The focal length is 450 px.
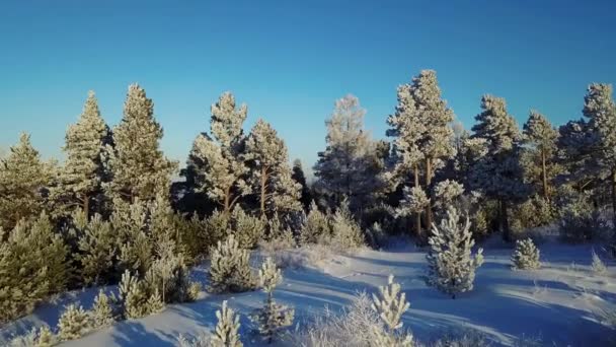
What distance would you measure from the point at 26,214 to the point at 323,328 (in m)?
23.3

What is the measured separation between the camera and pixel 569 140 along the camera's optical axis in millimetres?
22797

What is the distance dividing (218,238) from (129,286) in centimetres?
1044

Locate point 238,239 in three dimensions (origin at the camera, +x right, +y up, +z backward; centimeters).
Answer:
(-304, -290, -1947)

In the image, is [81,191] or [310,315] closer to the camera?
[310,315]

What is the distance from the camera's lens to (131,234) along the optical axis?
1580 centimetres

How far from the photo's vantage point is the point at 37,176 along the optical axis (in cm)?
2444

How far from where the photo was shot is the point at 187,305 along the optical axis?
409 inches

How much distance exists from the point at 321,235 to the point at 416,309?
11737mm

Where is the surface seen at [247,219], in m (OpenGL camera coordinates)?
(-2.84, -2.17, -20.94)

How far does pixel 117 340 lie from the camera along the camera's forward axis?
26.3 feet

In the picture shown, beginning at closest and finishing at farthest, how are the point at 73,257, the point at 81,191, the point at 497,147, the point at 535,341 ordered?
the point at 535,341, the point at 73,257, the point at 497,147, the point at 81,191

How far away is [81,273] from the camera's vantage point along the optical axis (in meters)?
14.2

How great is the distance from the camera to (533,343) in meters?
6.00

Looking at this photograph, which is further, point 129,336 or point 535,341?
point 129,336

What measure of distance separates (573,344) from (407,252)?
14490 millimetres

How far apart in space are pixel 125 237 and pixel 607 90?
78.3ft

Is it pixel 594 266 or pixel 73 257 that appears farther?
pixel 73 257

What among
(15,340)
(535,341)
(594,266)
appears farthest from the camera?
(594,266)

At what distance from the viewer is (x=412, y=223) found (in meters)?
28.0

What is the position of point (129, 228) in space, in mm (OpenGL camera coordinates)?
(-6743, -2082, -16781)

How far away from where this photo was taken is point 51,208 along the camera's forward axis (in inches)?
1055

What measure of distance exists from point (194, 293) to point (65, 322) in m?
3.15
